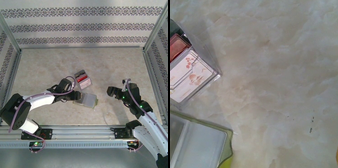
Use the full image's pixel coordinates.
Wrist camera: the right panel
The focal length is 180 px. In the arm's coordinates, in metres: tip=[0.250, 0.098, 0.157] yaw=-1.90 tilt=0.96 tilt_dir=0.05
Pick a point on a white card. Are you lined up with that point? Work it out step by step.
White card: pixel (179, 69)
Spot straight below the gripper: (305, 154)
Offset right in the image ≈ -0.177 m
Offset up in the image ≈ 0.133 m
Image right, in the arm's axes = (cos(yaw), sin(yaw)) = (cos(-1.90), sin(-1.90)) = (-0.323, -0.946)
Image up, in the arm's axes = (-sin(yaw), cos(yaw)) = (0.946, -0.323)
Move = offset right × image right + offset up × image up = -0.177 × (-0.323, -0.946) + 0.133 × (0.946, -0.323) = (0.183, 0.124) m
Target = tip + move = (0.250, 0.098) + (0.183, 0.124) = (0.433, 0.222) m
Distance to move = √(0.183² + 0.124²) = 0.221 m
Lined up (within 0.02 m)? 0.221 ≥ 0.02, so no
